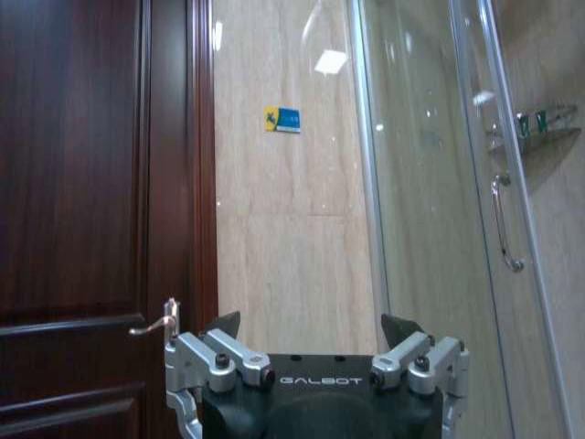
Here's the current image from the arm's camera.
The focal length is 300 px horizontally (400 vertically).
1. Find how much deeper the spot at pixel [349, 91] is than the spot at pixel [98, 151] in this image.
0.222m
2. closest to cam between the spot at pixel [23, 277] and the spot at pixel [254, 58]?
the spot at pixel [23, 277]
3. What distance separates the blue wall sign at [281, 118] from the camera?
0.991m
